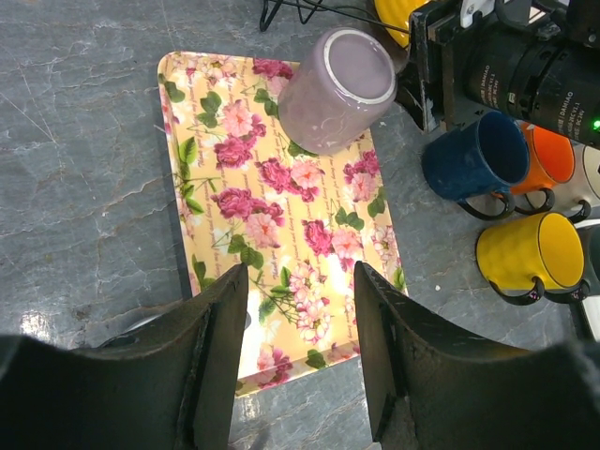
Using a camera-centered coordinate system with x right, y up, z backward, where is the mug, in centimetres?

(2.6, 11.0, -29.3)

